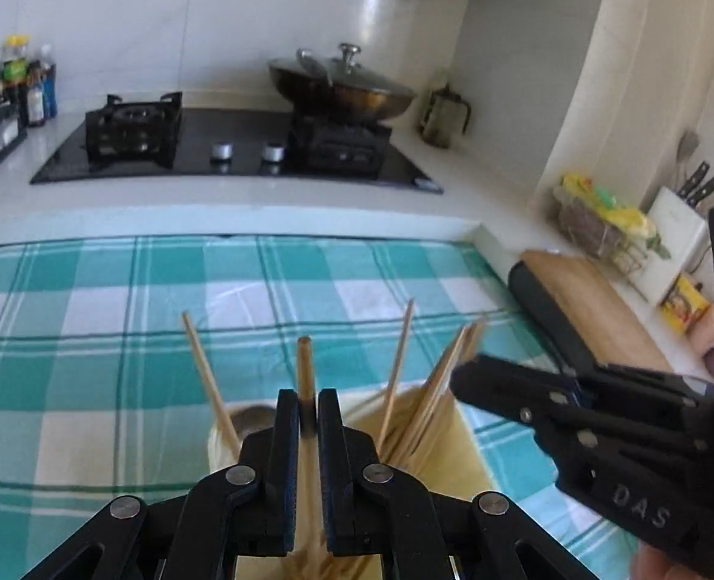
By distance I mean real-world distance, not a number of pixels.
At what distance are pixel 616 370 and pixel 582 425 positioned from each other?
6.1 centimetres

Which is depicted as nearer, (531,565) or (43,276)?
(531,565)

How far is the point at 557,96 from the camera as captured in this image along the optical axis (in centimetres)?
67.8

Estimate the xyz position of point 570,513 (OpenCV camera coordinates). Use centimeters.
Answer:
(25.2, 24.1, 31.7)

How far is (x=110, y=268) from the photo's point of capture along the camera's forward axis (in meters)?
0.398

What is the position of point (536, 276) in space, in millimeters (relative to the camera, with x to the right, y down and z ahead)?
(287, -23, 548)

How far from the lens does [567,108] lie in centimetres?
66.3

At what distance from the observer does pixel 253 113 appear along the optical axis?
847 mm

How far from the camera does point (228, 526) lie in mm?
59

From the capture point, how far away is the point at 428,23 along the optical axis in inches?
34.95

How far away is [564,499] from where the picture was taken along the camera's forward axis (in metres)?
0.329

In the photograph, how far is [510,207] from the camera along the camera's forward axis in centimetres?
78.2

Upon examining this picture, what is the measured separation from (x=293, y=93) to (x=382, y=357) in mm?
520

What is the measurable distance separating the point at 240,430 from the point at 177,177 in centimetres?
46.0

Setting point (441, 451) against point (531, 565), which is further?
point (441, 451)

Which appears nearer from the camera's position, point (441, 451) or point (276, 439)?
point (276, 439)

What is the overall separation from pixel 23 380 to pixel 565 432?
42.6 centimetres

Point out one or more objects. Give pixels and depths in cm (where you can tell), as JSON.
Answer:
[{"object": "lidded wok", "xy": [344, 86], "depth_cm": 58.8}, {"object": "knife block", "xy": [683, 226]}, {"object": "green checked cloth", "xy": [65, 365], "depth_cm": 28.6}, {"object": "black gas hob", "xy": [235, 147]}, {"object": "cream utensil holder", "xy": [467, 450], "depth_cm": 21.7}, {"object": "wooden cutting board", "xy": [593, 299], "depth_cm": 53.3}]
